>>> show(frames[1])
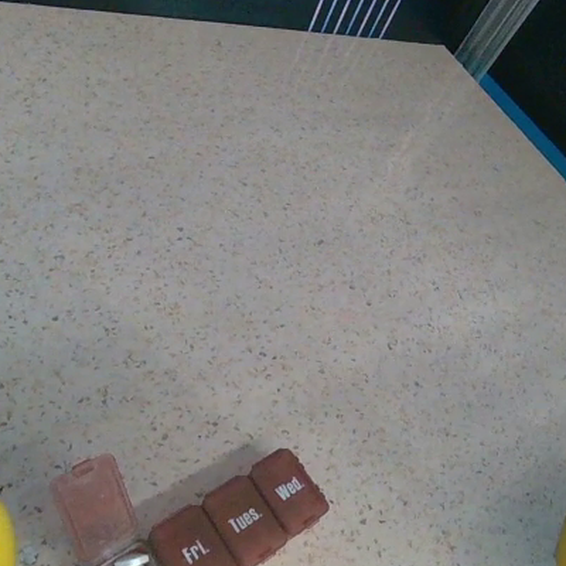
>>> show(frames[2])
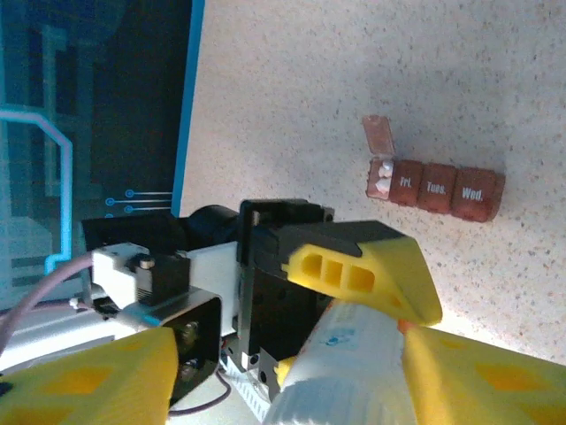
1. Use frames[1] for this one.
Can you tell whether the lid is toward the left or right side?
Left
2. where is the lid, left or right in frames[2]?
Right
